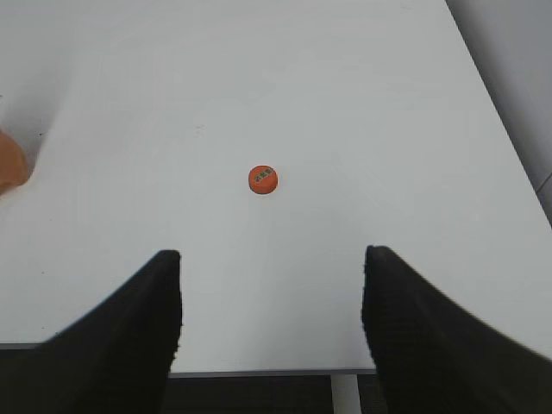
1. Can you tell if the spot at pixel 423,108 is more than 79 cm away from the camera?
nope
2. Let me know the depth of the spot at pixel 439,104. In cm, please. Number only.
47.5
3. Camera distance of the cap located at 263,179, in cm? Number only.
40.7
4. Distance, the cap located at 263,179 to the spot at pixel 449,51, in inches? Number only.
12.0
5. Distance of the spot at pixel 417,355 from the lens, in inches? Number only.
3.2
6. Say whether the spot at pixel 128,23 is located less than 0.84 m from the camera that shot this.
yep
